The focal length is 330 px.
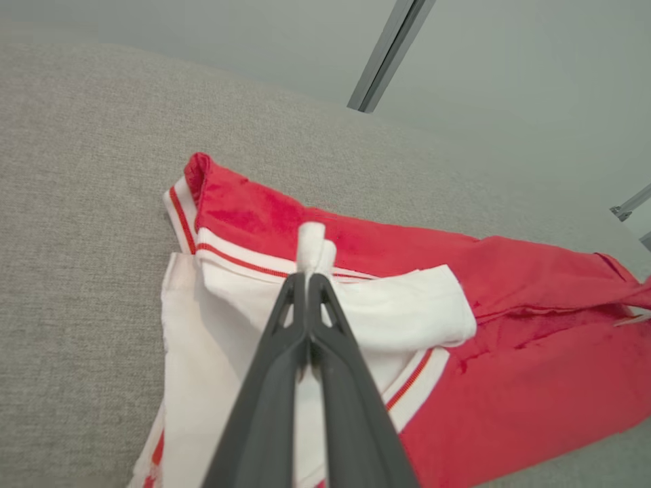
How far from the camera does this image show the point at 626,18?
0.656m

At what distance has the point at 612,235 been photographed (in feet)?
1.611

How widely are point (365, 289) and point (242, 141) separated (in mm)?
168

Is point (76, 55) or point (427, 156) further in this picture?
point (427, 156)

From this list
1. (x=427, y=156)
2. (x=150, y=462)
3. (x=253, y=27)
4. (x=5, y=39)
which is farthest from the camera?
(x=253, y=27)

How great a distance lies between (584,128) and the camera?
0.863m

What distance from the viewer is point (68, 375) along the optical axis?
0.410ft

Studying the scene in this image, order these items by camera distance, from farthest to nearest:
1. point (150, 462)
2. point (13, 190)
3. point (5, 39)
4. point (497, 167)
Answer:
1. point (497, 167)
2. point (5, 39)
3. point (13, 190)
4. point (150, 462)

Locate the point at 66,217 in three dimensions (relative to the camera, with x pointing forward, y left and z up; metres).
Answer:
(0.164, 0.133, 0.014)

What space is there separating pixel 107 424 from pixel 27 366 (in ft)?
0.130

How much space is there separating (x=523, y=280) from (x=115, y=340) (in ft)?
0.868

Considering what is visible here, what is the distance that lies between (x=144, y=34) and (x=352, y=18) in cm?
35.1

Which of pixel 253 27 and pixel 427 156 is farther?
pixel 253 27

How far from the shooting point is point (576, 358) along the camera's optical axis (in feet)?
0.772

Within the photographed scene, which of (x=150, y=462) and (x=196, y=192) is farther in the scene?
(x=196, y=192)

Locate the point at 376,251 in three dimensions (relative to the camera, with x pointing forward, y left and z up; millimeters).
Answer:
(219, -33, -5)

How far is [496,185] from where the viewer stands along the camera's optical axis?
1.345ft

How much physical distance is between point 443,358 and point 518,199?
12.17 inches

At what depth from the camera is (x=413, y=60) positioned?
669 millimetres

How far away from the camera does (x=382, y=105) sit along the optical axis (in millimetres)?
737

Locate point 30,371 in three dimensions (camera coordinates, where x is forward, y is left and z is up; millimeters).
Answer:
(120, 116, -50)

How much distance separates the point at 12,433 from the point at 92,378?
0.030 metres

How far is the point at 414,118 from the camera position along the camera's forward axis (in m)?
0.771
